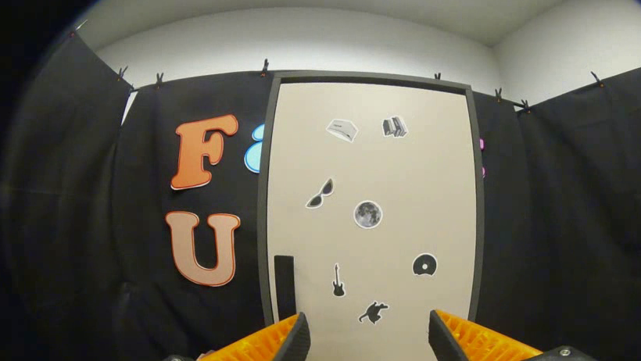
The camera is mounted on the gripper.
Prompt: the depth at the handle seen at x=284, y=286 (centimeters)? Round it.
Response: 34

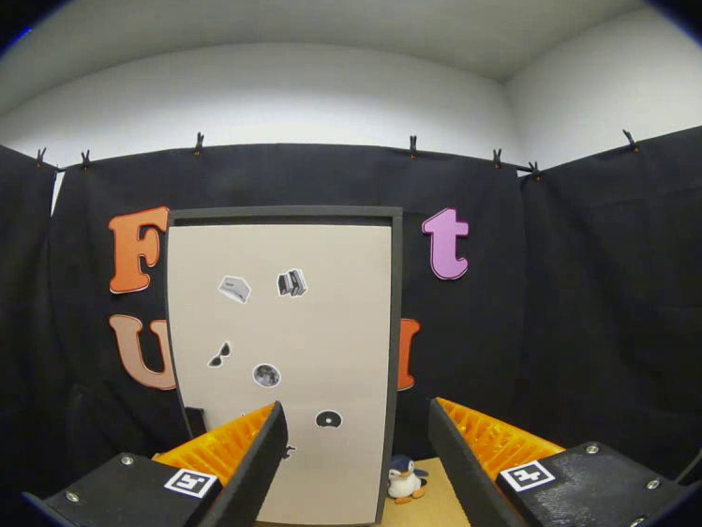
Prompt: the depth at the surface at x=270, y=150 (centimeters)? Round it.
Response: 92

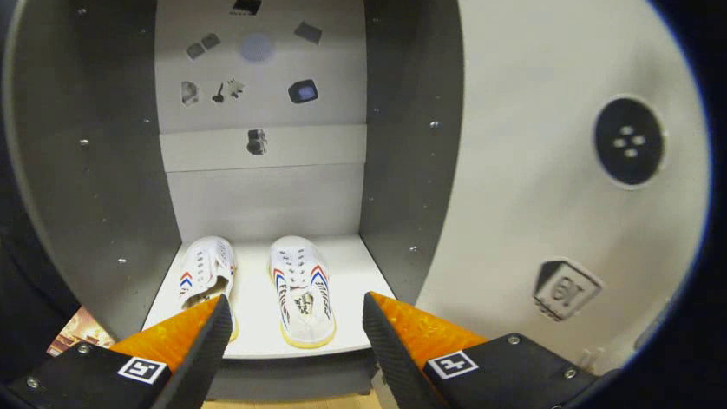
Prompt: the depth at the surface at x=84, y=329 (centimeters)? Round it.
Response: 31

